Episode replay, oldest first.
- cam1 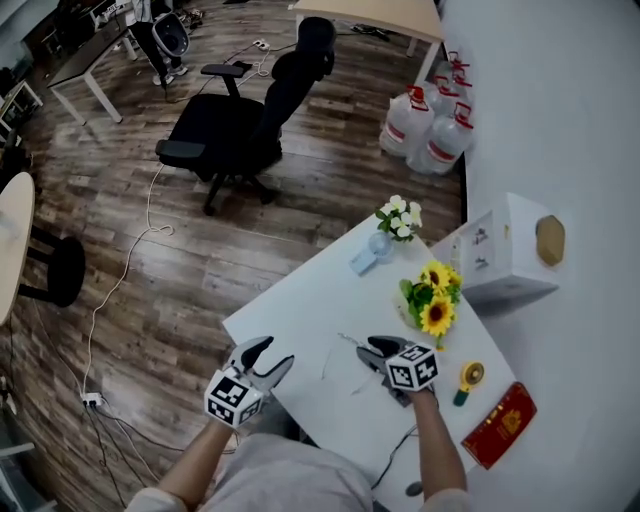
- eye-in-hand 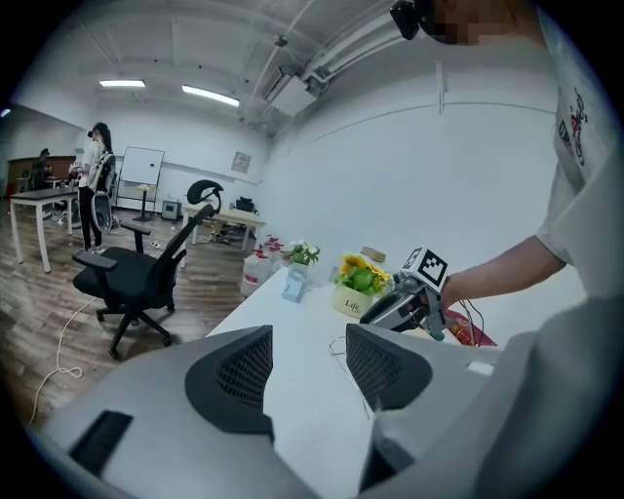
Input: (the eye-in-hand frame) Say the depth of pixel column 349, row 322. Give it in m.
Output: ~0.381 metres
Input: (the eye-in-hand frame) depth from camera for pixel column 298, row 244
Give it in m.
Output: ~0.500 metres
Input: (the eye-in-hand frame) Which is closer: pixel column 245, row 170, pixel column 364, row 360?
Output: pixel column 364, row 360
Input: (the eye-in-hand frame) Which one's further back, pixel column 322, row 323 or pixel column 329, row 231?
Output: pixel column 329, row 231
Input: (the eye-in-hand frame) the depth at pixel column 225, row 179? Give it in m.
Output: ~3.777 metres
